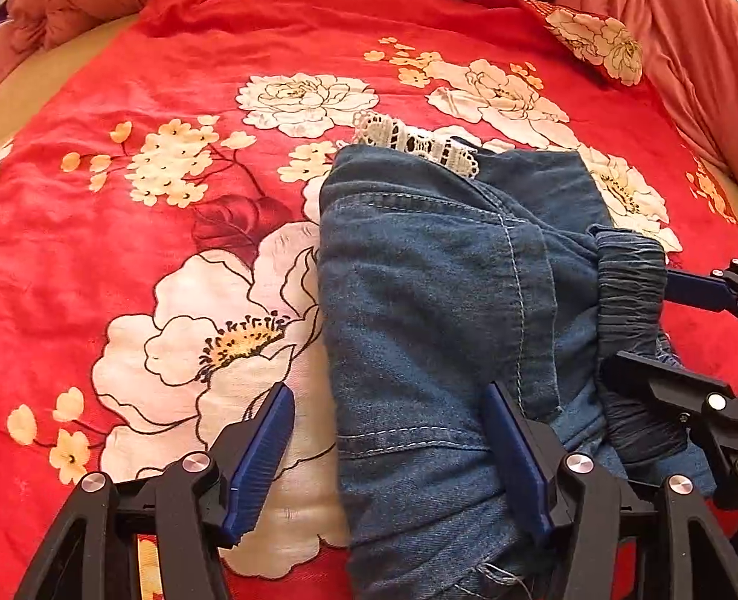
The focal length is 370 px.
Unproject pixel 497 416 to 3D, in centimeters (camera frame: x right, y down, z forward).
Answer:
(3.7, 3.4, 9.9)

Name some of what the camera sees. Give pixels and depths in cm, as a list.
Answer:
- blue denim pants (447, 302): 11.8 cm
- red floral bedspread (145, 115): 22.0 cm

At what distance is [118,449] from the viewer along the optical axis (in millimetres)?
106

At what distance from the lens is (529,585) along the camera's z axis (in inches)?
2.86

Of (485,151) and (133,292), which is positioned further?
(485,151)

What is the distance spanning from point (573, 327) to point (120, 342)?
18.4cm

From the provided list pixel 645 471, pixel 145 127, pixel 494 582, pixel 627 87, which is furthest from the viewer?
pixel 627 87

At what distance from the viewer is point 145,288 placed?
14.8 cm

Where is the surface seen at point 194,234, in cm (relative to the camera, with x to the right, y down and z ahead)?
(-8.8, -3.2, 17.0)

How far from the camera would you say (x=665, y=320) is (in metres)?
0.17

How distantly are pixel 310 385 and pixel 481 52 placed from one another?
0.44 metres

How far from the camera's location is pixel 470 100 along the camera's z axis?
0.29m

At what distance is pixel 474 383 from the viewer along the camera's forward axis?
114 millimetres

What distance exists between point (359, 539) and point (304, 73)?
0.33m

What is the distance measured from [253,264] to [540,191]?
0.17 metres

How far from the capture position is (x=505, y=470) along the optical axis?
3.49 inches

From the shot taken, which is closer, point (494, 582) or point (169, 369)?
point (494, 582)

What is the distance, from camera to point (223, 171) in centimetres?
20.0
